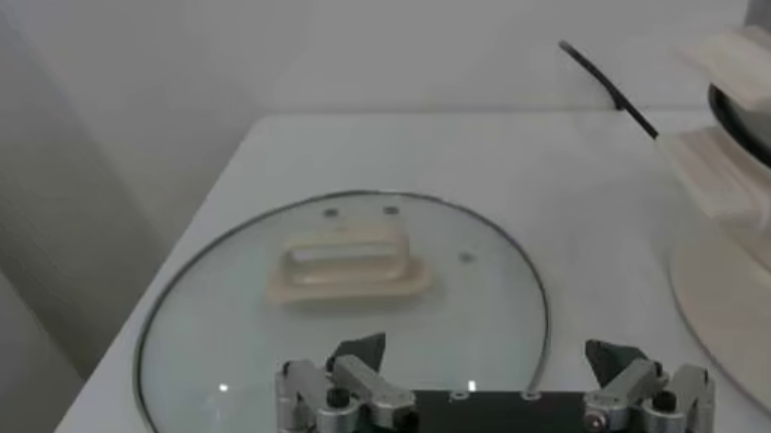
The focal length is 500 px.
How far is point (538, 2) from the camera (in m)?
0.541
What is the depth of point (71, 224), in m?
0.668
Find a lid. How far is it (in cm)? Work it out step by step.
Location: (466, 323)
Opposite edges: (143, 417), (517, 246)
Size in pixels = √((517 - 143)² + (417 - 246)²) = 411 px
Physical size ≈ 27.9 cm
Depth = focal length · physical size / size in pixels = 500 · 27.9 / 411 = 33.9 cm
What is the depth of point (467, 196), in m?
0.470
